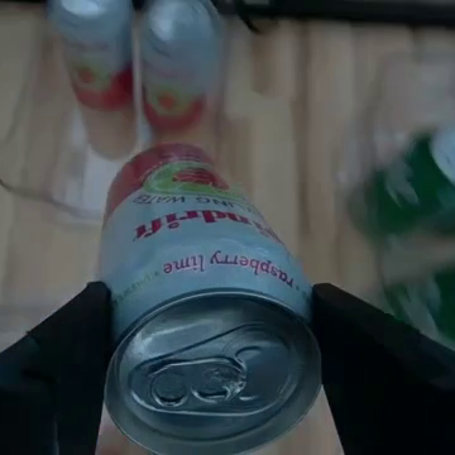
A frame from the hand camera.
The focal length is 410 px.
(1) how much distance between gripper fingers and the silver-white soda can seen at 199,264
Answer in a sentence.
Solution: The Euclidean distance from the gripper fingertips to the silver-white soda can seen at 199,264 is 0.019 meters.
